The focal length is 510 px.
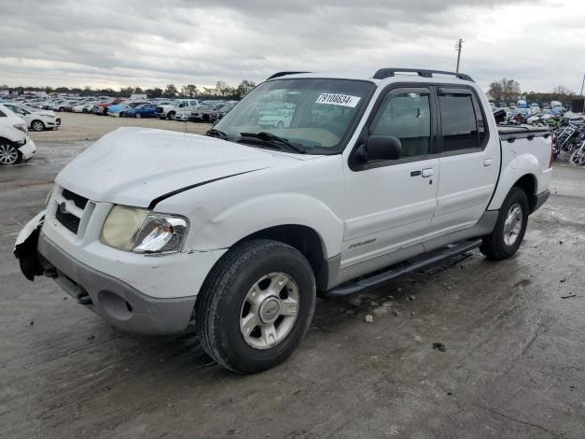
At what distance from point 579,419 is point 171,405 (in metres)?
2.36

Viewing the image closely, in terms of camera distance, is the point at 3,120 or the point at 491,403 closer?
the point at 491,403

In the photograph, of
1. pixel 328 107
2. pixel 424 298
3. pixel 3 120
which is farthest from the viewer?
pixel 3 120

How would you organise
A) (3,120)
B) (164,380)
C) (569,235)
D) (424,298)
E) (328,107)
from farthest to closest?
(3,120), (569,235), (424,298), (328,107), (164,380)

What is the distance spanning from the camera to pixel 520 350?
146 inches

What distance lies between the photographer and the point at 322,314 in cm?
427

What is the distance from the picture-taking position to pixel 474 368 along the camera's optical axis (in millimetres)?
3440

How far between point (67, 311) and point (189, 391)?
1.65 m

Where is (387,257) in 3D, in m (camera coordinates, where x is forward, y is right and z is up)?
(4.17, 0.78, -0.31)

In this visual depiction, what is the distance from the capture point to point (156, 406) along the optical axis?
2944 millimetres

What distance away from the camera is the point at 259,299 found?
315 centimetres

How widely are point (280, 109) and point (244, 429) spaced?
8.18ft

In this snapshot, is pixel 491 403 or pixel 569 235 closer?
pixel 491 403

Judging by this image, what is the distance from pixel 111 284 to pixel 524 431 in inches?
95.2

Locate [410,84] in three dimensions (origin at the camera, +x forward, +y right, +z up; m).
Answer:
(4.18, 0.97, 1.11)

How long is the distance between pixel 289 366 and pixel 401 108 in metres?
2.18

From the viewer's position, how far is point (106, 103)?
166 ft

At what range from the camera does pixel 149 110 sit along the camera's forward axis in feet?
147

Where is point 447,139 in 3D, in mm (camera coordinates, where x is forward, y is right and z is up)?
(4500, 1370, 705)

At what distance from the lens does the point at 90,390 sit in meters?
3.08

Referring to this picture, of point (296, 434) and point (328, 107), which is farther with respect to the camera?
point (328, 107)

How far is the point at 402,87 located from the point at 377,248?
1.31 metres

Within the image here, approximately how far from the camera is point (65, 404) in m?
2.93
